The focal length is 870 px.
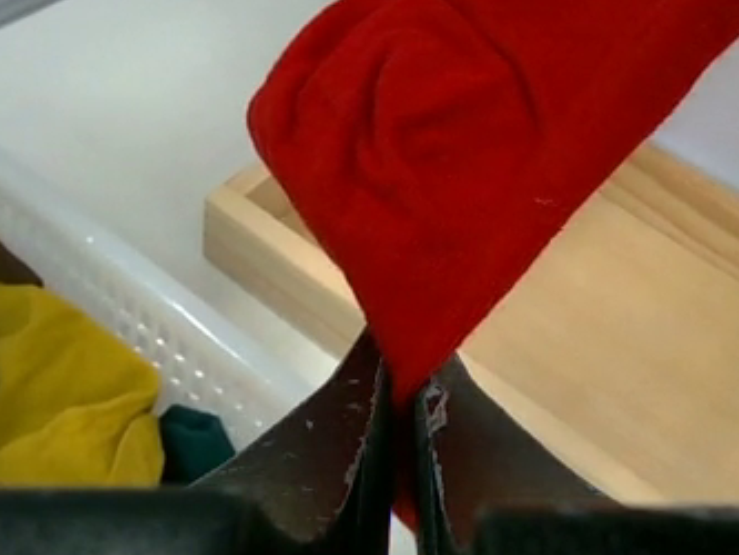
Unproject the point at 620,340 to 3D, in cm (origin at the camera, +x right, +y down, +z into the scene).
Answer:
(14.7, 3.7, 50.4)

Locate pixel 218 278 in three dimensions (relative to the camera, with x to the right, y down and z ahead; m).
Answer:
(-0.083, 0.000, 0.493)

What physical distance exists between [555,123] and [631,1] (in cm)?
2.3

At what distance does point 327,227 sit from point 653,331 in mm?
421

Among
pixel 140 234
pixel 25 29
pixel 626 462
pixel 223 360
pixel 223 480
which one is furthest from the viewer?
pixel 25 29

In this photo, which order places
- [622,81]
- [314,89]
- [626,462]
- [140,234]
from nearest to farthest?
[622,81] < [314,89] < [626,462] < [140,234]

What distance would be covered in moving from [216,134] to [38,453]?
0.279 meters

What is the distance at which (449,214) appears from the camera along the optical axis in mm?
123

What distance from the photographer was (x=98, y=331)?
0.370 metres

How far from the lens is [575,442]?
0.402 meters

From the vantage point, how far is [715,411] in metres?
0.483

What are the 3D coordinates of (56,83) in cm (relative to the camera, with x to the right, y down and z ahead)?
(-20.3, -12.7, 56.9)

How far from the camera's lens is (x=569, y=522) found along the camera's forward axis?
3.4cm

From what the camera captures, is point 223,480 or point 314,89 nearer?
point 223,480

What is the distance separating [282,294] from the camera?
46.6cm

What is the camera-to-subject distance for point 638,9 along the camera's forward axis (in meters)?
0.123

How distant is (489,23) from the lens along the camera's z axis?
134mm

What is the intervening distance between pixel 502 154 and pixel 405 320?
27 millimetres

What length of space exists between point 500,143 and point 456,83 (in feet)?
0.040

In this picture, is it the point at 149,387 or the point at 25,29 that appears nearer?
the point at 149,387

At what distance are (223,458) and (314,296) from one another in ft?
0.387

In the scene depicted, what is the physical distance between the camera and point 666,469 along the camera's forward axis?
0.457 metres

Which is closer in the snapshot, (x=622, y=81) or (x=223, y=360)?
(x=622, y=81)
